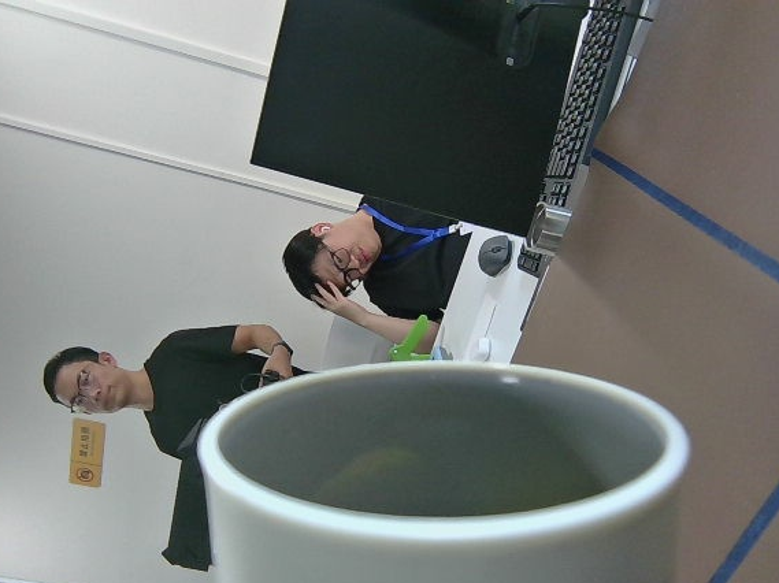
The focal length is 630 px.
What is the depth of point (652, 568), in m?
0.102
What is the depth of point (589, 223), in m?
0.646
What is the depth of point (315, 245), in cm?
168.3
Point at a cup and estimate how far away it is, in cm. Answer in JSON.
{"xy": [431, 507], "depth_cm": 15.8}
